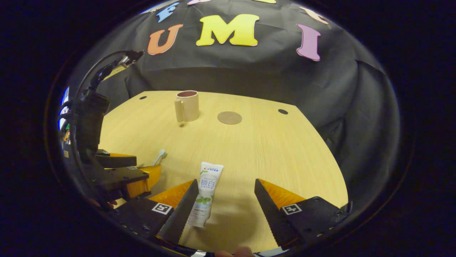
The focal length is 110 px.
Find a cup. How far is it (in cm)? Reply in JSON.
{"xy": [186, 102], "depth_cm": 32.8}
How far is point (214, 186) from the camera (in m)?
0.180
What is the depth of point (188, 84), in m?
0.614
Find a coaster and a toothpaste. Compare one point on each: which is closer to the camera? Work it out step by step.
Coaster: at (228, 117), depth ≈ 42.0 cm
Toothpaste: at (211, 170), depth ≈ 21.3 cm
Comparison: 21.3 < 42.0
Closer: toothpaste
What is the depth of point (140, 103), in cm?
47.1
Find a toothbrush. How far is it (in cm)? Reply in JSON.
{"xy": [162, 154], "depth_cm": 23.6}
